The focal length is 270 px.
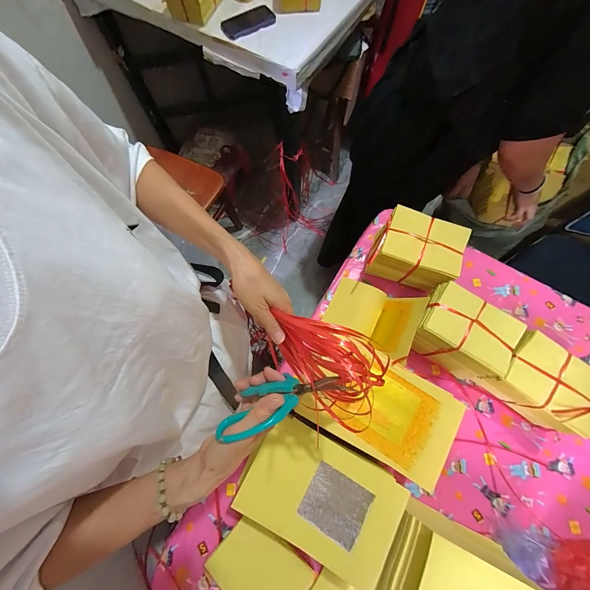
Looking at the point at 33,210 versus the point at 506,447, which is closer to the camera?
the point at 33,210

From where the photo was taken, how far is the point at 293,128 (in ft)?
4.795

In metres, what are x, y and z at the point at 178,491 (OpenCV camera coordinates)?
(-0.117, 0.198, 0.274)

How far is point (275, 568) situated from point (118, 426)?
1.509 ft

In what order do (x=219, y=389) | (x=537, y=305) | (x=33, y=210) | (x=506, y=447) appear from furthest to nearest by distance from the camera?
(x=537, y=305) → (x=506, y=447) → (x=219, y=389) → (x=33, y=210)

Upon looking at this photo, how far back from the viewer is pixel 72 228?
0.186 metres

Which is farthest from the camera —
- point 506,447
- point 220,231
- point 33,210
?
point 506,447

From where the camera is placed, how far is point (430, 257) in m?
0.561

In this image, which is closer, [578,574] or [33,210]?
[33,210]

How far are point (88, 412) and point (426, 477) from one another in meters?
0.489

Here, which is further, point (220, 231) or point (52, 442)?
point (220, 231)

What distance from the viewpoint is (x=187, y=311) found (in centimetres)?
29.5

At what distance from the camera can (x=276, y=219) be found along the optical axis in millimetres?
1562

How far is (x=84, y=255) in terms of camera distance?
186mm

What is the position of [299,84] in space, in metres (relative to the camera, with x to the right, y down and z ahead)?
(0.015, -0.629, 0.813)

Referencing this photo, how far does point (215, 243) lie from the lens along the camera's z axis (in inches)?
13.46

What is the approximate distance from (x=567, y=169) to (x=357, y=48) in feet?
2.841

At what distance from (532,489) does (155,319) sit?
2.509 feet

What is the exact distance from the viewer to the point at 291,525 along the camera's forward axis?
0.443 m

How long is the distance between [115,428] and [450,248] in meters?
0.609

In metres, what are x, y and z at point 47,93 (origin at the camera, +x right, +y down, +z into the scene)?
(-0.194, -0.158, 0.214)

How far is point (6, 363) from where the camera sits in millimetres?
144

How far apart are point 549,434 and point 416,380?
14.25 inches
